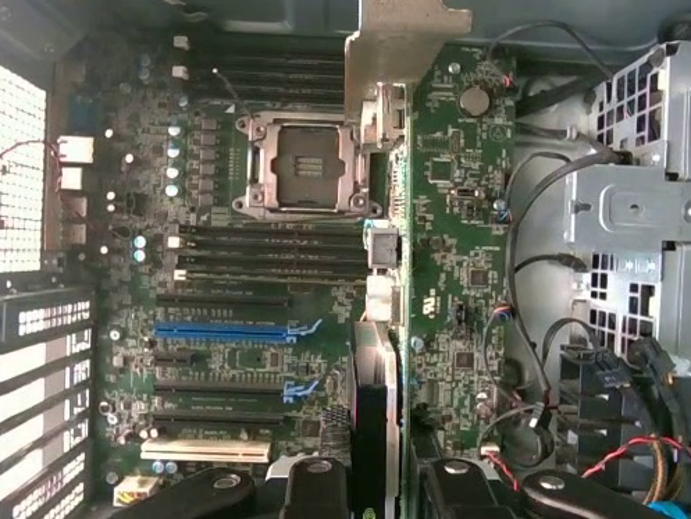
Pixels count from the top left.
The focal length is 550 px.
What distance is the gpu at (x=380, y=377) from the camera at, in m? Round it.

0.13 m

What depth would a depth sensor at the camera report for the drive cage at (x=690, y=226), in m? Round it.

0.31 m

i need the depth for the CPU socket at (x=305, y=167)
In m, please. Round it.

0.38 m

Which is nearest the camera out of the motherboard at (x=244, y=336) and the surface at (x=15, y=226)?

The surface at (x=15, y=226)

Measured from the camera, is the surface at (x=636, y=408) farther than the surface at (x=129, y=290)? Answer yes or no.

No

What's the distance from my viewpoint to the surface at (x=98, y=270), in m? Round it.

0.38 m

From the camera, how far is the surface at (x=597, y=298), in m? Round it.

0.38 m

